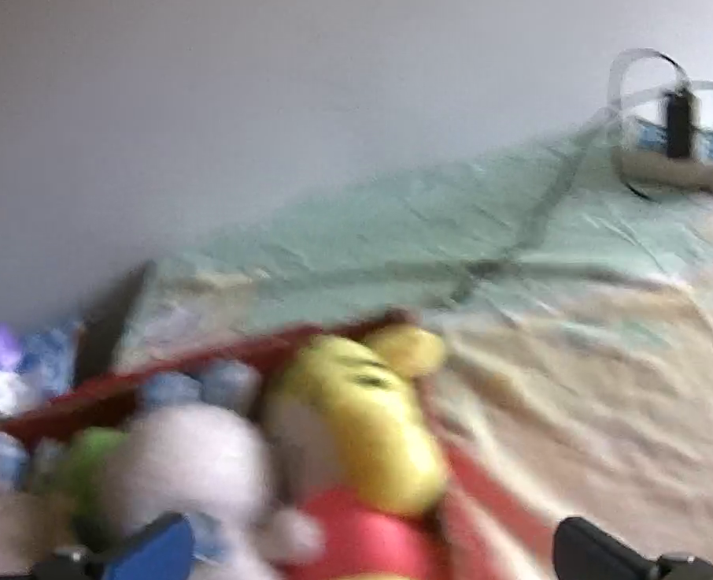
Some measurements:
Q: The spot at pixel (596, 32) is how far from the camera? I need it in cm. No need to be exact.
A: It's about 62 centimeters away.
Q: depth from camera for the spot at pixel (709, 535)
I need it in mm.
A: 278 millimeters from the camera.
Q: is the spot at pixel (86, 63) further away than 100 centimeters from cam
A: No.
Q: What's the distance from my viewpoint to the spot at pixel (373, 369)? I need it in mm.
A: Approximately 256 millimeters.
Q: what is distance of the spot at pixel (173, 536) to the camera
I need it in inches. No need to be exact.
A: Depth: 5 inches.
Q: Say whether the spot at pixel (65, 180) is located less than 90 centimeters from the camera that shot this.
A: Yes.
